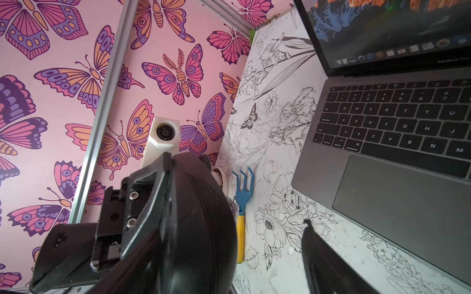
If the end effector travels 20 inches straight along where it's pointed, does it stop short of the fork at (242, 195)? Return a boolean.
false
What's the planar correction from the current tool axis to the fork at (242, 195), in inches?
1.1 inches right, 9.2 inches down
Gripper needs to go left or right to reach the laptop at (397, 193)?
right
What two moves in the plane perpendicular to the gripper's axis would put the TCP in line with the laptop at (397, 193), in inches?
8.1 inches right, 2.2 inches down
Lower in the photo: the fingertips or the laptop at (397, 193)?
the fingertips
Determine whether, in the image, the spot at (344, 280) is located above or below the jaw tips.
below
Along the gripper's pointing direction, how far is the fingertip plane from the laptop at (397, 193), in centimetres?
9.8 centimetres
